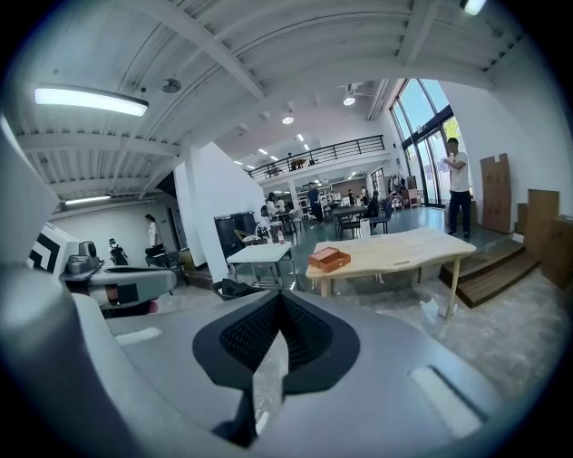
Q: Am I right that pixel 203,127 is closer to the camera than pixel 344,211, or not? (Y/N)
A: Y.
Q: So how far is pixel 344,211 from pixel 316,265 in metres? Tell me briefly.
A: It's about 1.8 m.
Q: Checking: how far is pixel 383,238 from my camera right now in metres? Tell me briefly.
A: Around 1.3 m.
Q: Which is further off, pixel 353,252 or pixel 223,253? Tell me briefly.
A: Pixel 223,253, by depth.
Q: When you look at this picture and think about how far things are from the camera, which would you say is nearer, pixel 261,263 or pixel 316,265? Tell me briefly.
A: Pixel 316,265, by the look of it.
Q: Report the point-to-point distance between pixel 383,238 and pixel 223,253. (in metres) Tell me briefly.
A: Estimated: 2.6 m.
